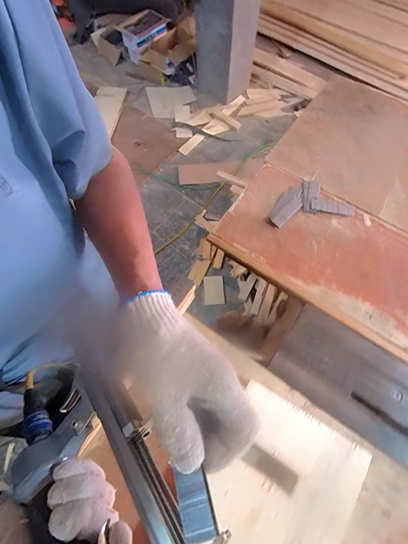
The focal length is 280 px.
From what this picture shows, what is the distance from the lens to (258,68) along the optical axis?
2.129 meters

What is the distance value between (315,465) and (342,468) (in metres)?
0.038

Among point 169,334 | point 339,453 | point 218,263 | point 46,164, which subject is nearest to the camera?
point 169,334

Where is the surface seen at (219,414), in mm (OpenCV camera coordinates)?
(12, 107, 215)

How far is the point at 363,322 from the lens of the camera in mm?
539

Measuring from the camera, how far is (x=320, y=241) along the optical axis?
604mm

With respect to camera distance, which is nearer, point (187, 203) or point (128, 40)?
point (187, 203)

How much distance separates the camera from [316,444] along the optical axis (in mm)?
426

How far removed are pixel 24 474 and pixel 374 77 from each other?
291.0 cm

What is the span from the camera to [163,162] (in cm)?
183.5

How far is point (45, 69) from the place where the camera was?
20.5 cm

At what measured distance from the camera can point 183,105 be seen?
6.487ft

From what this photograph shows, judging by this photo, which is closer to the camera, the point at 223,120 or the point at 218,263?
the point at 218,263

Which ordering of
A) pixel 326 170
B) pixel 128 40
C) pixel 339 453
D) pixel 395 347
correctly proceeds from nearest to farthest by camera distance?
pixel 339 453 < pixel 395 347 < pixel 326 170 < pixel 128 40

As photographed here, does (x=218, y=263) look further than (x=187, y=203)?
No

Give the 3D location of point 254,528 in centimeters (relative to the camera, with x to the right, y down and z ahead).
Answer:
(7.2, 36.2, 40.2)

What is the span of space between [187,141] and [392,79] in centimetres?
159.0

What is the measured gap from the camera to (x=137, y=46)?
6.733ft

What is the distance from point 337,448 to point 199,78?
225.5 cm

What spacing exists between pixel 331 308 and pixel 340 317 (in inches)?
0.91

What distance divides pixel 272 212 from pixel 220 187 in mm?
1084

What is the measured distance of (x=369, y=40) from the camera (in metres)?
2.084

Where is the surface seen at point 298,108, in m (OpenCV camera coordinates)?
(0.655, -1.133, 1.970)
